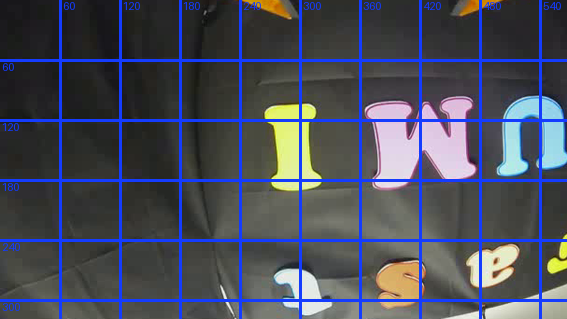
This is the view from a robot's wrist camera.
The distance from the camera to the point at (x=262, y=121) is nine hundred sixty-three millimetres.
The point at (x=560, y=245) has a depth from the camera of eight hundred fifty-four millimetres.
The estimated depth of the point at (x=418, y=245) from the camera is nine hundred eighty-nine millimetres.
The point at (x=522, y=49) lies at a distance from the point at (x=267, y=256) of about one thousand two hundred ninety-six millimetres.
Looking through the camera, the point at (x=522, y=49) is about seven hundred forty-seven millimetres away.
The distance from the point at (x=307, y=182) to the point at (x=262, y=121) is two hundred sixty-seven millimetres.
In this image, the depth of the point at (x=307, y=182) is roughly nine hundred eighty-five millimetres.
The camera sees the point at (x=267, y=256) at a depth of one thousand eighty-eight millimetres.
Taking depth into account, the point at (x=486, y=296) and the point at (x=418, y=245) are five hundred twenty-two millimetres apart.
